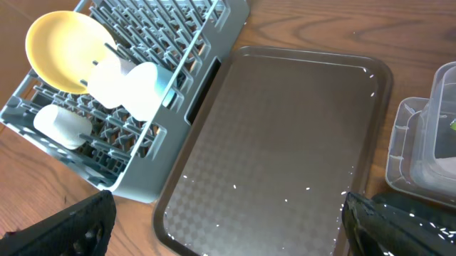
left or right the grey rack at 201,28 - Left
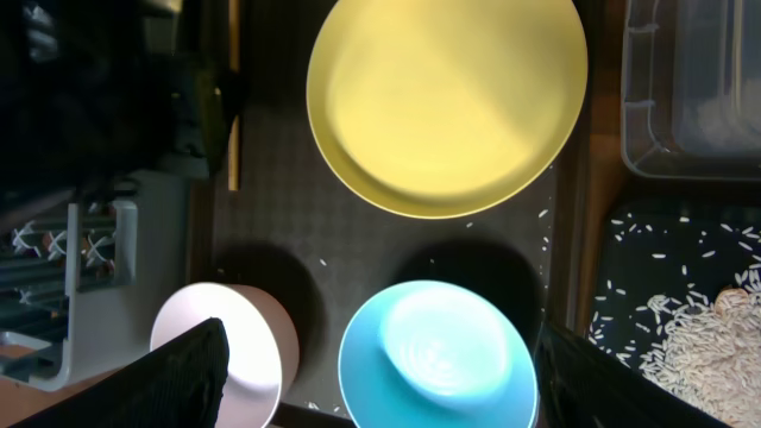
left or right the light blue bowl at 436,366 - Right
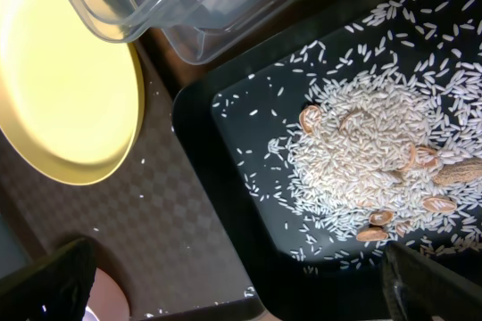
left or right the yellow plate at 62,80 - Left
